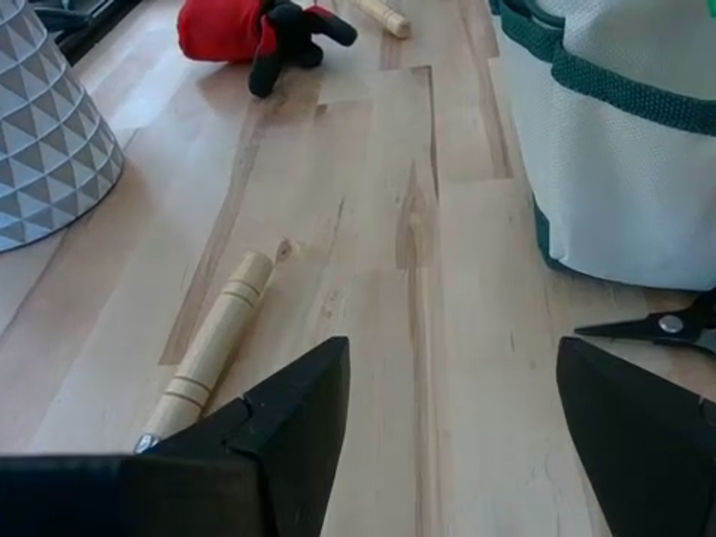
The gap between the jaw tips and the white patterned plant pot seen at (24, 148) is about 28.6 centimeters.
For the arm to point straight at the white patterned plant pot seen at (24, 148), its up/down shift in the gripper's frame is 3.0 centimeters up.
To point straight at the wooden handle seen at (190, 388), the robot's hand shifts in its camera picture down.
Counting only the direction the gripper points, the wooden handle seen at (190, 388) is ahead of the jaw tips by 6.7 centimeters.
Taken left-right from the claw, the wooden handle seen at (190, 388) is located 9.8 centimeters to the left.
